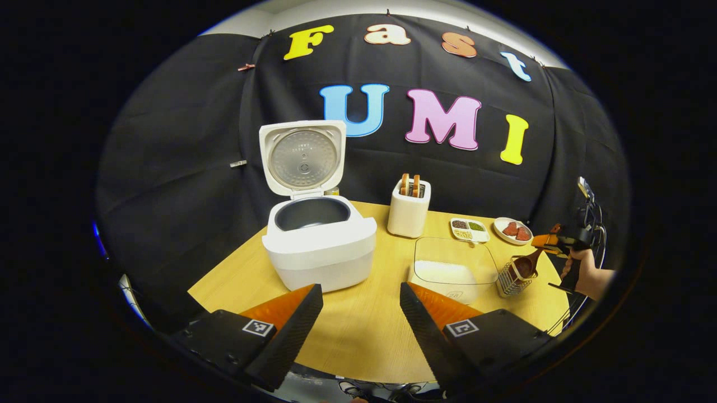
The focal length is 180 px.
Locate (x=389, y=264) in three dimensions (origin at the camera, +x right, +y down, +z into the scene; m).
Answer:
(0.077, 0.185, 0.470)

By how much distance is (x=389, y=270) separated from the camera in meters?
0.451

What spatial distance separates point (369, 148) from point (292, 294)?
0.776m

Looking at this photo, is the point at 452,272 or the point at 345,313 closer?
the point at 345,313

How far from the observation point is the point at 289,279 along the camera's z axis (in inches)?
11.94

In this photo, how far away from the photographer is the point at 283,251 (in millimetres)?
267

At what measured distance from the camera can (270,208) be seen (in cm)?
99.1

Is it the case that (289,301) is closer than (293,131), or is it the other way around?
(289,301)

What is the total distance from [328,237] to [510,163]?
92.6 centimetres

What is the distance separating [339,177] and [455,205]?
24.24 inches

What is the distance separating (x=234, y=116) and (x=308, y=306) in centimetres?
110.7

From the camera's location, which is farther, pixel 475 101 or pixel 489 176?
pixel 489 176

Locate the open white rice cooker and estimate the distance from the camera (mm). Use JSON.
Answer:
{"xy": [318, 246], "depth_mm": 279}

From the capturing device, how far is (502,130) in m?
0.579

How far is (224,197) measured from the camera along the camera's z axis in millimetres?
763

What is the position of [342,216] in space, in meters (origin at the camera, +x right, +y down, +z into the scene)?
(-0.051, 0.034, 0.488)

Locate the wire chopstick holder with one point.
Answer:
[512,279]

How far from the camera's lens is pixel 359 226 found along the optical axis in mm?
331

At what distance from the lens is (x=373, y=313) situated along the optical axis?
32.3 cm
